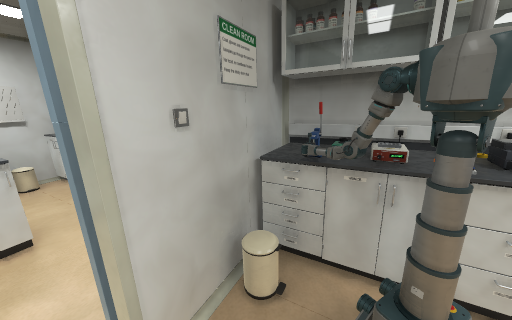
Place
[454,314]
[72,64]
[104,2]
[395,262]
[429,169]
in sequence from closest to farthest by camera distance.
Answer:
1. [72,64]
2. [104,2]
3. [454,314]
4. [429,169]
5. [395,262]

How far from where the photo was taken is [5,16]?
2.616 metres

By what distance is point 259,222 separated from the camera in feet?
6.169

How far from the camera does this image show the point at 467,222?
1102 mm

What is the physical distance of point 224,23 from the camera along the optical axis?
1.193m

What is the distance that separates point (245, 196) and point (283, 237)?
1.556 ft

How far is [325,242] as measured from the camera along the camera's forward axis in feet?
5.008

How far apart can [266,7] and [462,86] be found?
1.513 meters

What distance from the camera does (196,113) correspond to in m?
1.083

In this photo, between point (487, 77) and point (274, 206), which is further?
point (274, 206)

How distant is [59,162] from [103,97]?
414.9 centimetres

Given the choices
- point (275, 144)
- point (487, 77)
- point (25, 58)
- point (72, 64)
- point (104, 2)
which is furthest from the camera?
point (25, 58)

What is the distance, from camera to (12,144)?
338.8cm

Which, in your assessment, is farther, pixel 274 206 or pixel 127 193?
pixel 274 206

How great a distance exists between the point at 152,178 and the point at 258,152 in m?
0.967

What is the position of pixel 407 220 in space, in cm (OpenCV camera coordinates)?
(90.1, 36.0, 123.5)

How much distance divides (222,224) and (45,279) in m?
1.483

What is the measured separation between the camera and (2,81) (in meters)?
3.234

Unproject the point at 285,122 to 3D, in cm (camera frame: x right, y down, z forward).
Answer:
(30.4, -38.6, 213.5)

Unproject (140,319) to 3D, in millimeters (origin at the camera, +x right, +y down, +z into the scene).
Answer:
(-503, 695, 904)

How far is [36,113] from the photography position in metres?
3.594

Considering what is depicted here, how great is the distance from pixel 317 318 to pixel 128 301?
103.7 cm
